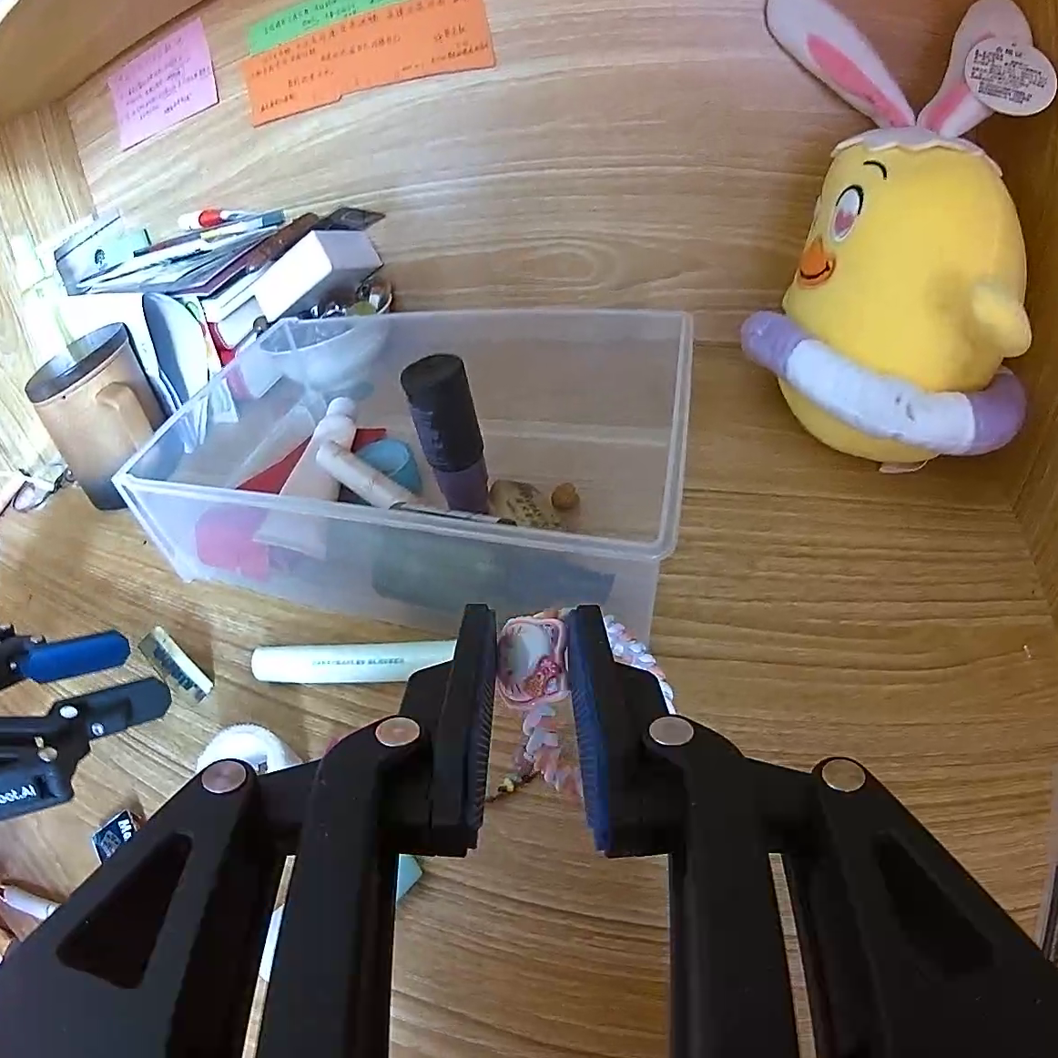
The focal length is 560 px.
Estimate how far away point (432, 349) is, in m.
0.319
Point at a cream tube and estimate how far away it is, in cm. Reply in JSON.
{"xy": [386, 660], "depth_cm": 21.0}
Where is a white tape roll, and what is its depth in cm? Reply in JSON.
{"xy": [244, 742], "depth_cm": 17.4}
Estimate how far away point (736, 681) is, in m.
0.196
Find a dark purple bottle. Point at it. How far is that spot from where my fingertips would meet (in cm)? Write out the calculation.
Where the fingertips would meet: pixel (530, 640), depth ≈ 12.9 cm
Dark purple bottle: pixel (436, 384), depth ≈ 21.0 cm
Ahead = object depth − fingertip depth = 21.0 − 12.9 = 8.1 cm
Right of the fingertips ≈ -3.5 cm
Down from the fingertips ≈ -7.5 cm
Distance = √(ahead² + right² + down²) = √(8.1² + (-3.5)² + (-7.5)²) = 11.6 cm
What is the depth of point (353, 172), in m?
0.368
